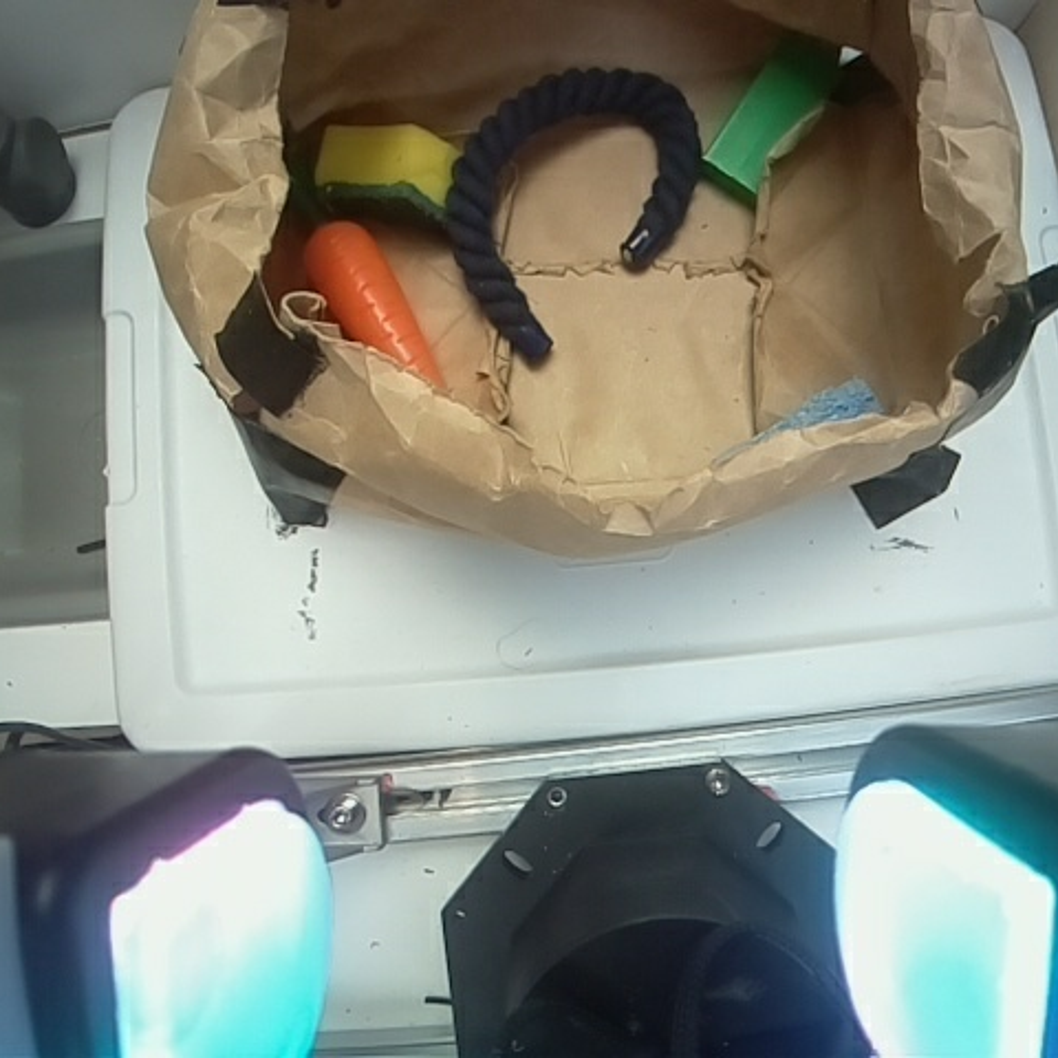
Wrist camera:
Prompt: To push the green block @ [792, 89] off the nearer of the photo's left and right edges, which side of it do I poke, left or right?
Response: Left.

Prompt: Does a push to the right in the image carry the yellow sponge @ [375, 166] toward or away from the green block @ [792, 89]?
Response: Toward.

Prompt: If the photo were flipped vertically, which side would the orange carrot @ [347, 265] be on, left or right?
Response: Left.

Prompt: Cutting away the image from the bottom up, is the green block @ [792, 89] gone before the orange carrot @ [347, 265]?
Response: No.

Prompt: Suppose the gripper picks items starting from the bottom of the frame and working up. Which of the green block @ [792, 89] or the orange carrot @ [347, 265] does it pick second?
Response: The green block.

Prompt: Suppose someone pokes the orange carrot @ [347, 265] so it slides right in the picture; does it go away from the centre or toward the centre of the frame?
Response: Toward the centre.

